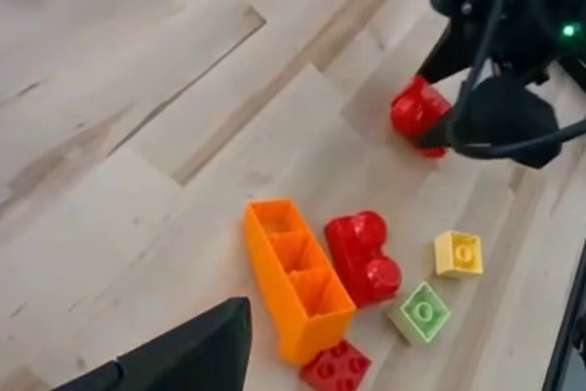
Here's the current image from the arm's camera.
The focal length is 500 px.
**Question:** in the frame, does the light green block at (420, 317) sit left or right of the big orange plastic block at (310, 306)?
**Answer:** Right

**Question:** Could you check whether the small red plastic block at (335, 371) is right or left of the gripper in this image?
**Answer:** Left

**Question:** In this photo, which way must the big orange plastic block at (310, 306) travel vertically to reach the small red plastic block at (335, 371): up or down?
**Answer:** Down

